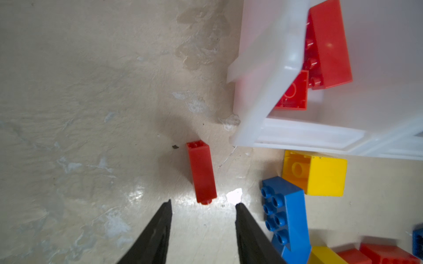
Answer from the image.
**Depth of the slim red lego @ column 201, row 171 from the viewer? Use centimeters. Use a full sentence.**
The camera is separated from the slim red lego @ column 201, row 171 by 10.8 centimeters.

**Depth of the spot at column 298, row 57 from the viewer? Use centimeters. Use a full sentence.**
The camera is separated from the spot at column 298, row 57 by 6.5 centimeters.

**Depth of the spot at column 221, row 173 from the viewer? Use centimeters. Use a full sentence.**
The camera is separated from the spot at column 221, row 173 by 14.3 centimeters.

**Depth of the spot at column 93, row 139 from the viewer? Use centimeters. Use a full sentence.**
The camera is separated from the spot at column 93, row 139 by 12.1 centimeters.

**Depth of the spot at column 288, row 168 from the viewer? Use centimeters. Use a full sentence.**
The camera is separated from the spot at column 288, row 168 by 14.9 centimeters.

